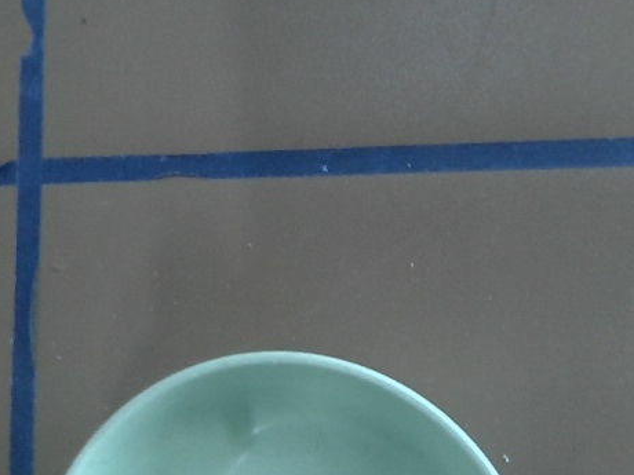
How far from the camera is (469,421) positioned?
0.213 metres

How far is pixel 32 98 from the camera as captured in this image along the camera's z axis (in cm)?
25.2

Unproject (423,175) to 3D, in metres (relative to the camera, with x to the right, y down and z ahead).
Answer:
(0.038, -0.022, 0.223)

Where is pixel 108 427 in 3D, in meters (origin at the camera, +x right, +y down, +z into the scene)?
(-0.063, 0.058, 0.195)

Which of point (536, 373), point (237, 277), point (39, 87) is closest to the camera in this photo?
point (536, 373)

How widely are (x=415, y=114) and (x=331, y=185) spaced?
0.127 ft

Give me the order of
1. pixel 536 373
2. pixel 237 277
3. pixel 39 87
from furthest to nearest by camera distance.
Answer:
1. pixel 39 87
2. pixel 237 277
3. pixel 536 373

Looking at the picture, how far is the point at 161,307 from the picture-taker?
0.235 m

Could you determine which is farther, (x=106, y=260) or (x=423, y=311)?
(x=106, y=260)

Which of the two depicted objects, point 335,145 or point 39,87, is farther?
point 39,87

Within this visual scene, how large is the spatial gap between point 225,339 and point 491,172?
0.111 meters

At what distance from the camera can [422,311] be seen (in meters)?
0.219

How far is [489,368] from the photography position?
0.700 ft

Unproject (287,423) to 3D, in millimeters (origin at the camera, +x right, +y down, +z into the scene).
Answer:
(-10, 63, 213)

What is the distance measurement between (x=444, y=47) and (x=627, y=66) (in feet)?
0.205

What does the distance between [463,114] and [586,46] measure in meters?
0.048

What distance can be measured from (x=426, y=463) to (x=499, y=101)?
126 mm

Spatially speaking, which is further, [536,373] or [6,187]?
[6,187]

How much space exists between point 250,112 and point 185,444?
0.118 meters

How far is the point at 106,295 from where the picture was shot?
0.240m

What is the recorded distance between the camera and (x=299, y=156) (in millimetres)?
232

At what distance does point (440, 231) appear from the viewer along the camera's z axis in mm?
220

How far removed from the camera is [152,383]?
0.234 metres
